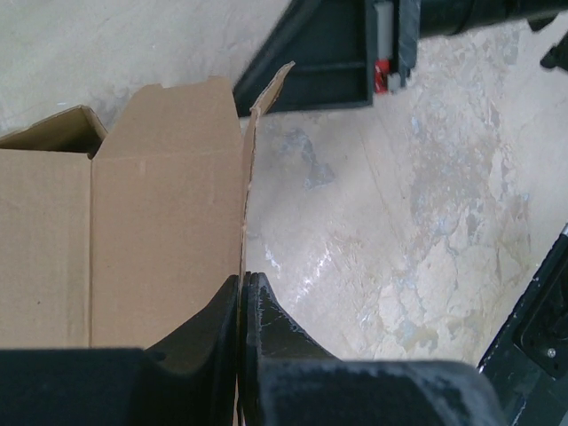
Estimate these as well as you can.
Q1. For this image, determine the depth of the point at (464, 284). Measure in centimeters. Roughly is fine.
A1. 38 centimeters

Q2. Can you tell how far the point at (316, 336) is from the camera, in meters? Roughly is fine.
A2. 0.33 meters

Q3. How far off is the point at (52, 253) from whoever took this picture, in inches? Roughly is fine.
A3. 7 inches

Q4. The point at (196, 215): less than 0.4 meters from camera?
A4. Yes

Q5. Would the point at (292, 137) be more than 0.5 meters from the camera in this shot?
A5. No

